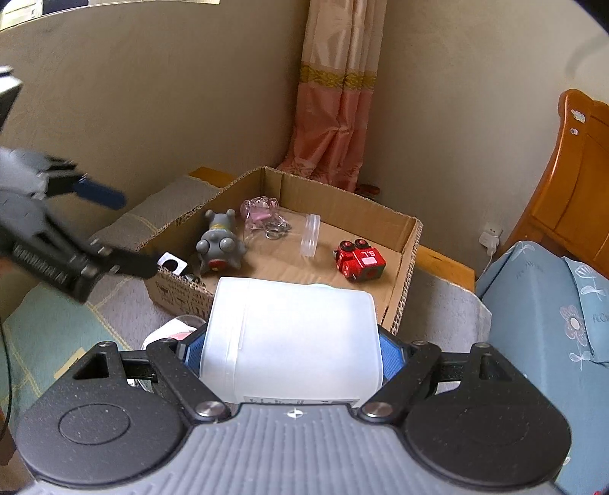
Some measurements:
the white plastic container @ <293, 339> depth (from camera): 10 centimetres.
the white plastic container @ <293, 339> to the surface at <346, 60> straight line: 81 centimetres.
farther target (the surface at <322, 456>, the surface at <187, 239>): The surface at <187, 239>.
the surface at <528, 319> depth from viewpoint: 55 centimetres.
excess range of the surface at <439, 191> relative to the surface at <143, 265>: 88 centimetres.
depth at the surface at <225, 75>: 54 centimetres.
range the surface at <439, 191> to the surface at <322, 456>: 121 centimetres.
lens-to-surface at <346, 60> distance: 64 centimetres.
